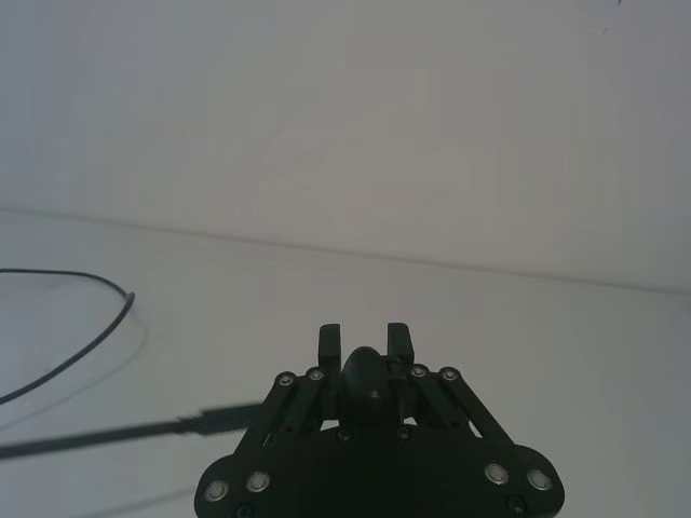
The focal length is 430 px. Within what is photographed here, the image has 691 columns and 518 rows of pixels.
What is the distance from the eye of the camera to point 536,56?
466mm

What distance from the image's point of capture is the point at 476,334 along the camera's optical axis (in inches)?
15.96

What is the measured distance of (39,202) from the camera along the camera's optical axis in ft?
2.37

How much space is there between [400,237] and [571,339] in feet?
0.89

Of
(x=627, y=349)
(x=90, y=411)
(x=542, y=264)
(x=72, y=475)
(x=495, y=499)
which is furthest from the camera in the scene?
(x=542, y=264)

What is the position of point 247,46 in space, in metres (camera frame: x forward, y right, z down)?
(0.531, -0.126, -0.267)

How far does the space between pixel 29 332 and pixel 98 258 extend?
6.62 inches

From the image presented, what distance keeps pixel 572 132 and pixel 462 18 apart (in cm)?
18.2

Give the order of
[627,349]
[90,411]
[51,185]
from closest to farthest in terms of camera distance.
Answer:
[90,411]
[627,349]
[51,185]

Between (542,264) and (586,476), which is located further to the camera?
(542,264)

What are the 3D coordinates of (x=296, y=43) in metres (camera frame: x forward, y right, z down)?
(0.516, -0.063, -0.264)

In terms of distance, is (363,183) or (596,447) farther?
(363,183)

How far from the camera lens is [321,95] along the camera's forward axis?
0.54 meters

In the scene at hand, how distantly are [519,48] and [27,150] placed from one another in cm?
74.4

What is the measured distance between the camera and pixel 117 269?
0.51 m

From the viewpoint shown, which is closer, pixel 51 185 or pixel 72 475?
pixel 72 475

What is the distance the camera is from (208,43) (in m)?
0.54

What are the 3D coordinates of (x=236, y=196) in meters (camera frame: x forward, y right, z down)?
(0.643, -0.167, -0.094)

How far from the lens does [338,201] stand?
0.61 meters

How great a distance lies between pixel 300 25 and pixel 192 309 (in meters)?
0.35

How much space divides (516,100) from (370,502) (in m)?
0.50

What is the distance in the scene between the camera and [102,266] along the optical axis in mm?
524

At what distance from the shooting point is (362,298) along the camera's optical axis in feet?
1.58
